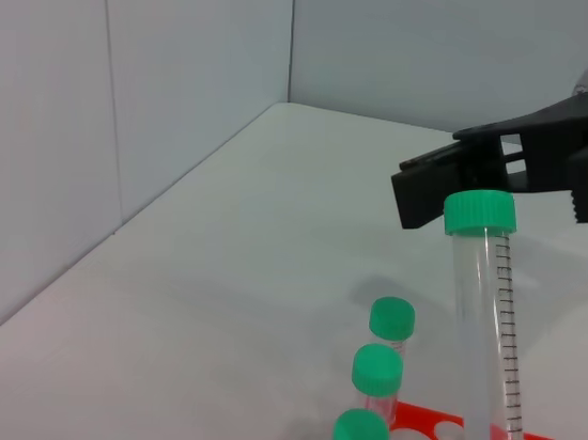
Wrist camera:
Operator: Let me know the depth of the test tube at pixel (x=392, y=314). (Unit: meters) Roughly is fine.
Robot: Around 0.30 m
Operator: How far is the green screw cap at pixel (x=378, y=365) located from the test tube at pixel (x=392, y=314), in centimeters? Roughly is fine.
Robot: Around 4 cm
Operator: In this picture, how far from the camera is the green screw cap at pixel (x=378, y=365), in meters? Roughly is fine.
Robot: Around 0.27 m
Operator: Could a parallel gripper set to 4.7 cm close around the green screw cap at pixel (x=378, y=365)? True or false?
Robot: True
